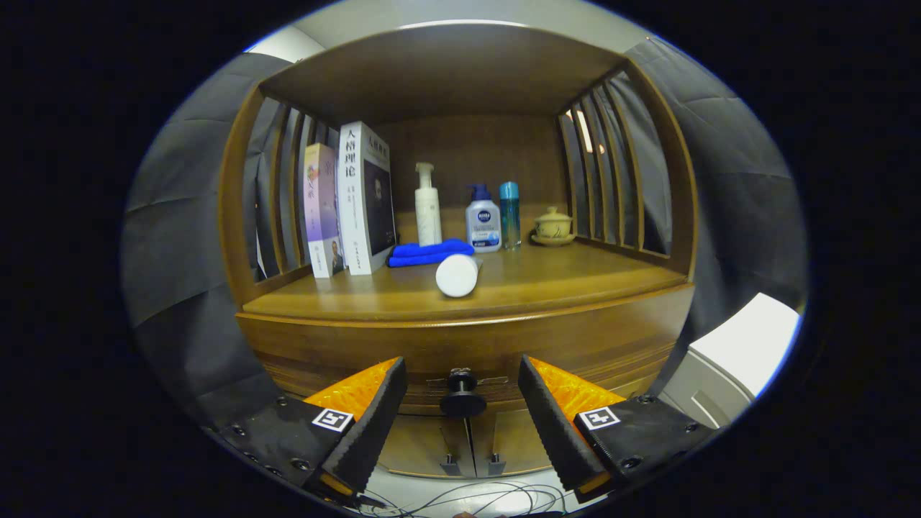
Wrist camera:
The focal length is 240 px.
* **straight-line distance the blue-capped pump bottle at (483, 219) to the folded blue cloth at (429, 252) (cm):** 11.7
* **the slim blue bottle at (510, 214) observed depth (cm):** 41.5
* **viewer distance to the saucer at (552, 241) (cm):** 42.1
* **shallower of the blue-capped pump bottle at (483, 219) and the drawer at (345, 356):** drawer
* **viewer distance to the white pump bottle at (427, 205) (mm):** 395
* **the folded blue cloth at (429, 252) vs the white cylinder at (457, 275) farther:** folded blue cloth
